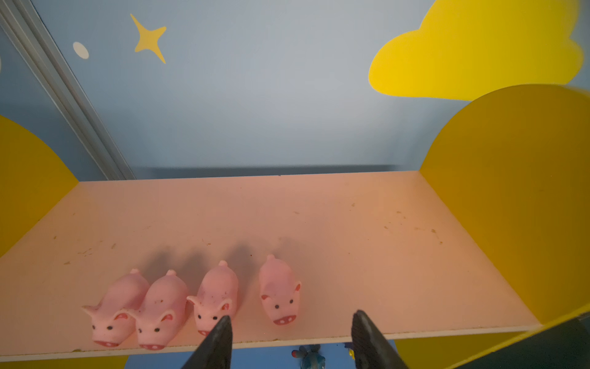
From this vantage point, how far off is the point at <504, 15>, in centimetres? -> 25.2 cm
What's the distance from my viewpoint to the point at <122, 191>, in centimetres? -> 27.3 cm
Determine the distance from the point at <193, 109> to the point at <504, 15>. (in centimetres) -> 44.4 cm
